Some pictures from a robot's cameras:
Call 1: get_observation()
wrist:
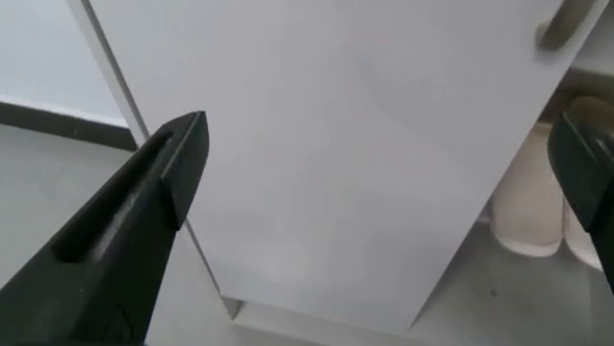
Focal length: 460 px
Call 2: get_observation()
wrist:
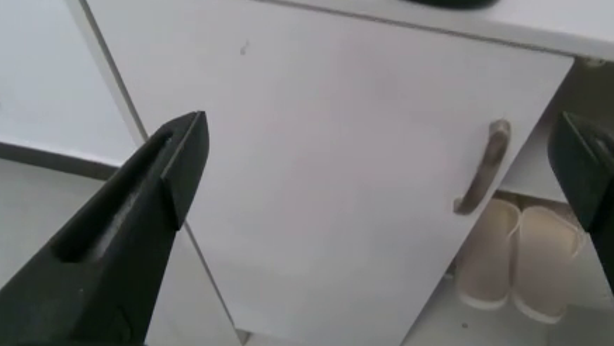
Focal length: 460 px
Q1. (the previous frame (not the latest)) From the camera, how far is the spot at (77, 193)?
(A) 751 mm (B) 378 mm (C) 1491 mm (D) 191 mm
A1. (A)

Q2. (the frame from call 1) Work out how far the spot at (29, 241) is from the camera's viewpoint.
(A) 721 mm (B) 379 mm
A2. (A)

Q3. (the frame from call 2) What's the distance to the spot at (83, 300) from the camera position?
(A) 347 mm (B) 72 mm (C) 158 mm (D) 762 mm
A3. (B)

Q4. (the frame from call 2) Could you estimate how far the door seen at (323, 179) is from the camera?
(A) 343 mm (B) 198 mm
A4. (A)

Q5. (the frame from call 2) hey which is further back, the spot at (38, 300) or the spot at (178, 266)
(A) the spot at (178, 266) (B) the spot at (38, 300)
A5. (A)

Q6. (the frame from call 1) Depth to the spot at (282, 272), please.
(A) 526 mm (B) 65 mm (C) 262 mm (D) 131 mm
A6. (A)

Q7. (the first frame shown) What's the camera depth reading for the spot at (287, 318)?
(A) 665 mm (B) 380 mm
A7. (A)

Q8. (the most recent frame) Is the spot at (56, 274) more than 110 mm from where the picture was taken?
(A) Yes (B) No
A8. (B)

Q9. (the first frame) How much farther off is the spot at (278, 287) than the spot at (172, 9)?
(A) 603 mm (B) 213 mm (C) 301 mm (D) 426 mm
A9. (C)

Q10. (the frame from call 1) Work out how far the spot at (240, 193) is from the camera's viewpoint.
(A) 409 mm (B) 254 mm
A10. (A)

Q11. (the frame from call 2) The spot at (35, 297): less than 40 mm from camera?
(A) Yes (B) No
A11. (B)

